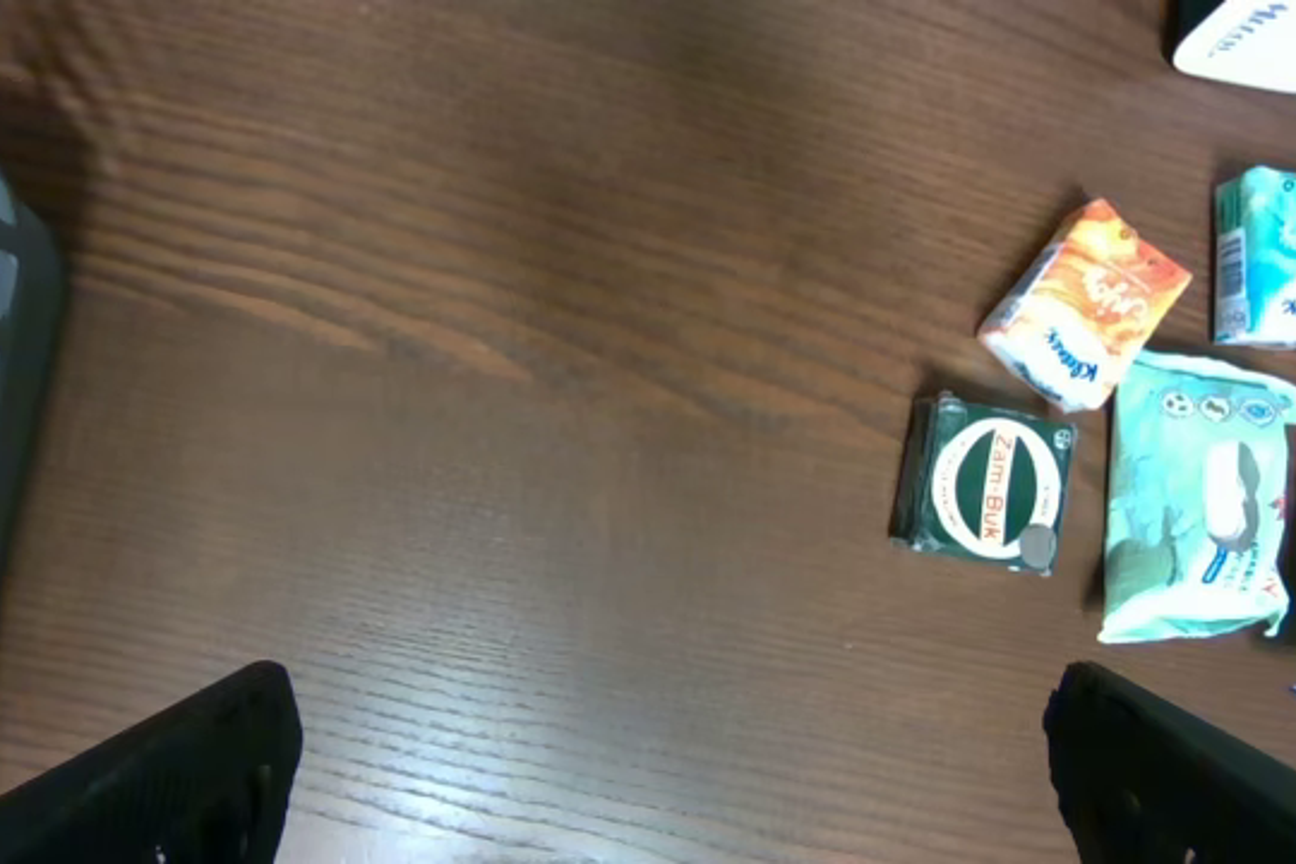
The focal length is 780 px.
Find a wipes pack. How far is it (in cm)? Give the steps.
Position in the image: (1201, 416)
Endpoints: (1191, 636), (1226, 364)
Apparent size = sqrt((1226 - 1191)^2 + (636 - 364)^2) = 274 px
Actual size: about 11.5 cm
Distance = focal length * actual size / apparent size = 780 * 11.5 / 274 = 32.7 cm
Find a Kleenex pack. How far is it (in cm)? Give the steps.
Position in the image: (1292, 217)
Endpoints: (1291, 174), (1291, 346)
Apparent size = 346 - 174 = 172 px
Actual size: about 7.4 cm
Distance = focal length * actual size / apparent size = 780 * 7.4 / 172 = 33.6 cm
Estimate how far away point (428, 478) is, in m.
0.308
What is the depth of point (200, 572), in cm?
29.5
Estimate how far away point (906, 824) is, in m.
0.325
